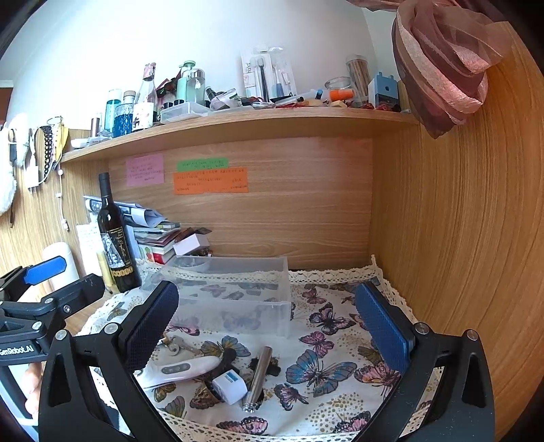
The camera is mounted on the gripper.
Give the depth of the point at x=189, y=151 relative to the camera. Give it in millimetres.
494 mm
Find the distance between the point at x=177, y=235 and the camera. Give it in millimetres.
509 mm
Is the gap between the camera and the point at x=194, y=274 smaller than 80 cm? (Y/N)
Y
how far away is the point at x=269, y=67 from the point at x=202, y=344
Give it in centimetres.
57.2 cm
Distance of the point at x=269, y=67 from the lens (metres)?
0.383 m
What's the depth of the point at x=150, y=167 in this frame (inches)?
20.3 in
